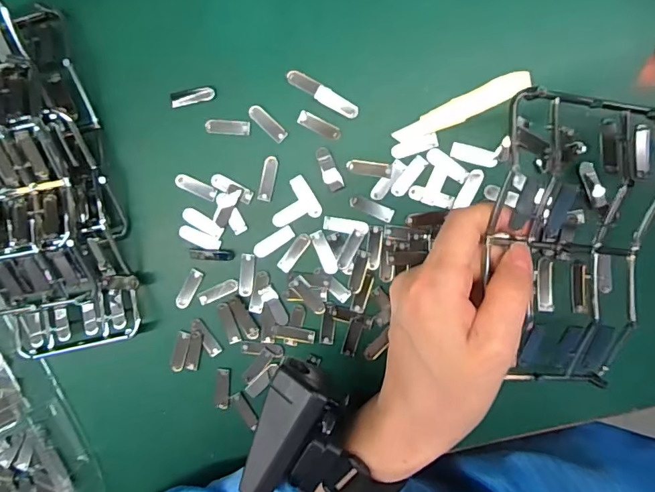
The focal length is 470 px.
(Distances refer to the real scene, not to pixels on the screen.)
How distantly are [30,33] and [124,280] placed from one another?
0.165 m

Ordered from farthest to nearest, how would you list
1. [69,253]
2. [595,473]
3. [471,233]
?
[69,253]
[595,473]
[471,233]

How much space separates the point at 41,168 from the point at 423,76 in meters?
0.237

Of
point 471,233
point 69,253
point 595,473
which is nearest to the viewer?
point 471,233

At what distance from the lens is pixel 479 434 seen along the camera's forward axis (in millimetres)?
305

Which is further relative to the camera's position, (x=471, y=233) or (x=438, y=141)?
(x=438, y=141)

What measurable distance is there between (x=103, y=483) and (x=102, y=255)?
0.544ft

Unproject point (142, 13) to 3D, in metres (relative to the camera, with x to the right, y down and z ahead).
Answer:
(-0.116, -0.145, 0.290)

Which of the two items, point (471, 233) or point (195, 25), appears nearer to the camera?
point (471, 233)

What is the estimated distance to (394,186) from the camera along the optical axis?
0.288 meters

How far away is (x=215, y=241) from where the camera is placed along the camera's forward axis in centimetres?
30.3

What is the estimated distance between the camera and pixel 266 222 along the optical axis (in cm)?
29.9

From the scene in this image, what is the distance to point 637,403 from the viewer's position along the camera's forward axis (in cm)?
29.0

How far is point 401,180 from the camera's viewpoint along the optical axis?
0.287 meters

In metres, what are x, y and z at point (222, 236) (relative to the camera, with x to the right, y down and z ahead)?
(-0.068, -0.006, 0.302)

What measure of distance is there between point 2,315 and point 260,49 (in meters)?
0.242

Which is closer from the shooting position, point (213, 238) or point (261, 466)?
point (261, 466)

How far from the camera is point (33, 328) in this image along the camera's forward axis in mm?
310

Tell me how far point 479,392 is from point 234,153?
7.83 inches

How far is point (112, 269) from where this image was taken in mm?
308

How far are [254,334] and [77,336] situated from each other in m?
0.118

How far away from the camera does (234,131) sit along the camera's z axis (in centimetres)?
29.3

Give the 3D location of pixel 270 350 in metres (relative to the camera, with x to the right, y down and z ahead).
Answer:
(-0.037, 0.069, 0.308)
